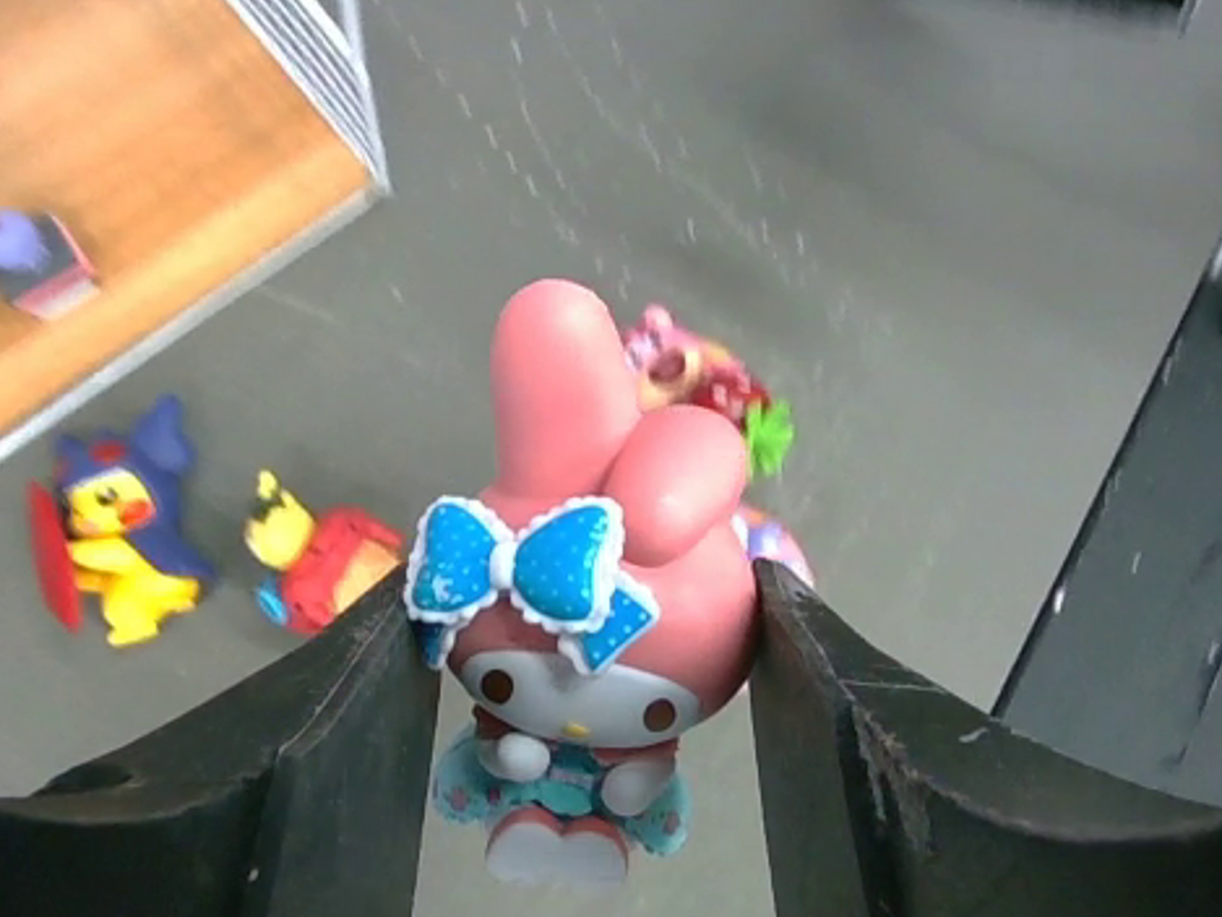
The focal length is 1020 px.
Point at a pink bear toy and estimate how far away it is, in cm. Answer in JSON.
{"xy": [587, 592], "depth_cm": 11.2}
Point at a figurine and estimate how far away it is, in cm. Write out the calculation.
Location: (108, 522)
Endpoints: (103, 432), (135, 641)
Size in pixels = sqrt((135 - 103)**2 + (641 - 432)**2) = 211 px
True size ~ 6.3 cm
Distance from the camera = focal length * true size / size in pixels = 1020 * 6.3 / 211 = 30.5 cm
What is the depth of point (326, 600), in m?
0.30
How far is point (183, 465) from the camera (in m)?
0.32
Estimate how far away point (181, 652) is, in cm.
32.2
